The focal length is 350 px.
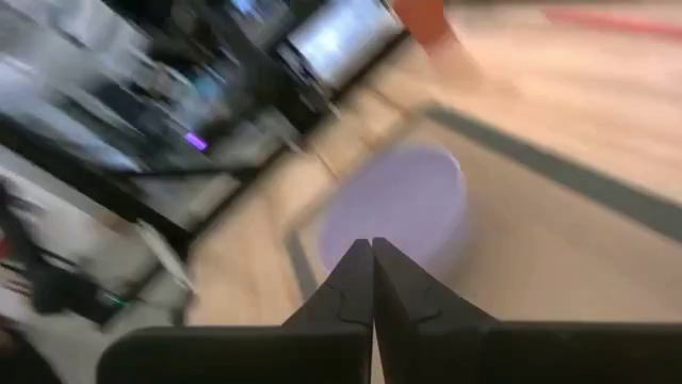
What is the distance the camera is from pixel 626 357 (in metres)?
0.035

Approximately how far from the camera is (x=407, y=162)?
0.349 metres

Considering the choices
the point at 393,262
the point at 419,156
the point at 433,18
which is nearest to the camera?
the point at 393,262

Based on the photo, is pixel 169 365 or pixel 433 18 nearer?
pixel 169 365

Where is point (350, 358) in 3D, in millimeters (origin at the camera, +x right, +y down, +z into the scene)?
(1, 17, 35)

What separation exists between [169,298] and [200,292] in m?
0.100

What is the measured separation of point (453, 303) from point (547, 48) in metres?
0.458

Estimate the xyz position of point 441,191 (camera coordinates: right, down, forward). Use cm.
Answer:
(9.8, -0.2, 32.7)

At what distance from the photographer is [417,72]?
1.899ft

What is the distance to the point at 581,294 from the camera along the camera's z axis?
23.7cm

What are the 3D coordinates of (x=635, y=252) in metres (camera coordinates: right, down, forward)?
(0.202, 0.040, 0.232)

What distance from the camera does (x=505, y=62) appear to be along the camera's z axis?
44.6cm

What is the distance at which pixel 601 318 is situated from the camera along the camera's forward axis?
8.75 inches

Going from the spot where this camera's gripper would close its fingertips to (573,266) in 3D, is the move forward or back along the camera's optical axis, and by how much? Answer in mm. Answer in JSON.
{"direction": "forward", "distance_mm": 142}

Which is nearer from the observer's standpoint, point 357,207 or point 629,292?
point 629,292

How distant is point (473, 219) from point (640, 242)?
12.4 centimetres

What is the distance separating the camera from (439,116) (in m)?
0.464

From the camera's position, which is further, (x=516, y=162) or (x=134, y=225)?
(x=134, y=225)

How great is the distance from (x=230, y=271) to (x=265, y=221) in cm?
9.9

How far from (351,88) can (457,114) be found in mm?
314

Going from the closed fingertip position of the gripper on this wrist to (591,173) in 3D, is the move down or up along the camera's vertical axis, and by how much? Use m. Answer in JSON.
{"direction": "up", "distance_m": 0.035}

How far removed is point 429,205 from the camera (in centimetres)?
33.6

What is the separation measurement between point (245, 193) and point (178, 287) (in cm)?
21.9

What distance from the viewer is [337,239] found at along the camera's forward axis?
34.7cm

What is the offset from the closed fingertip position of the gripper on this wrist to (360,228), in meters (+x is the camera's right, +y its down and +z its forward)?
(0.013, 0.018, 0.251)

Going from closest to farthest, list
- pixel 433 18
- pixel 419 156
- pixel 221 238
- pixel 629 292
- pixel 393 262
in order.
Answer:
pixel 393 262 < pixel 629 292 < pixel 419 156 < pixel 433 18 < pixel 221 238

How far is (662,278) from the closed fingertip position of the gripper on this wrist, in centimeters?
22.4
